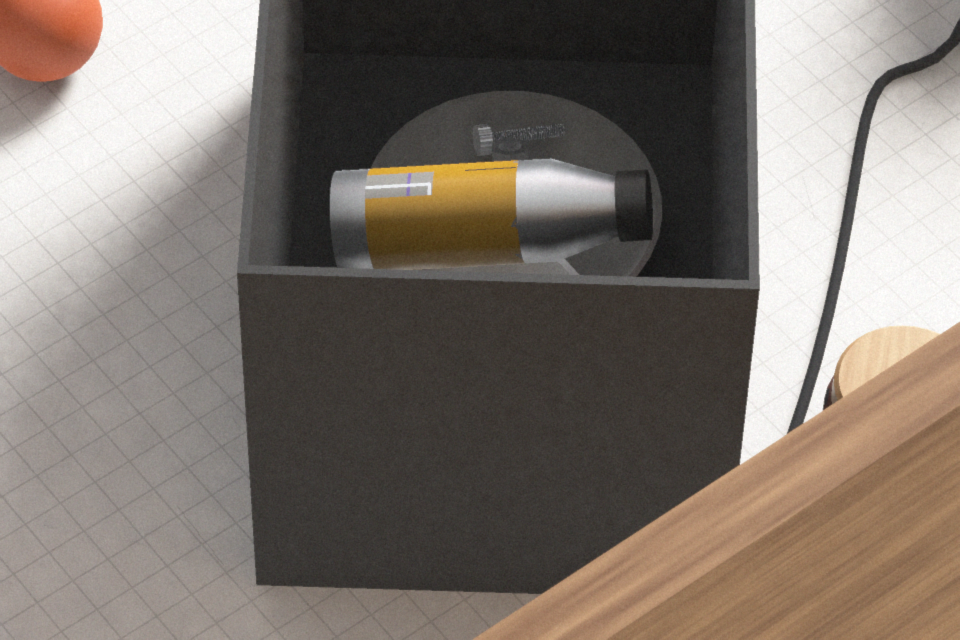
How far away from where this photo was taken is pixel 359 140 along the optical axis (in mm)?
1832

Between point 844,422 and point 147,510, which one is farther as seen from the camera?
point 147,510

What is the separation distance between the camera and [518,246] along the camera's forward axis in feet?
5.458

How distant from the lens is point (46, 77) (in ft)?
6.008

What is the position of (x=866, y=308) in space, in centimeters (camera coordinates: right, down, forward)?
(17.4, -0.5, 178.1)

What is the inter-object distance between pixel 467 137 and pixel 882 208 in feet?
0.634

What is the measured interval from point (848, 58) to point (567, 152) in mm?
155

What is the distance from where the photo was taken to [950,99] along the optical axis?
1854mm

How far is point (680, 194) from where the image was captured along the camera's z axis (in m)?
1.815

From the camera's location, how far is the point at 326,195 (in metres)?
1.812

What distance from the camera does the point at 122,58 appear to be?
1.863 m

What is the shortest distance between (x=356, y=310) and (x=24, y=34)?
0.350 meters

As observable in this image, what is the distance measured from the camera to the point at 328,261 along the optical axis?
178.9cm

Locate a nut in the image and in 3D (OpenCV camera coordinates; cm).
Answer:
[509, 150], at (1.3, -7.7, 179.2)

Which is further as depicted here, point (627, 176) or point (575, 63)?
point (575, 63)

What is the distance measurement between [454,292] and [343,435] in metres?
0.108

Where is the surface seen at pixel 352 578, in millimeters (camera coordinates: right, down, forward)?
(-54, 110, 1682)

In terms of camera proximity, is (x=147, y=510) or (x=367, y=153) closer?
(x=147, y=510)
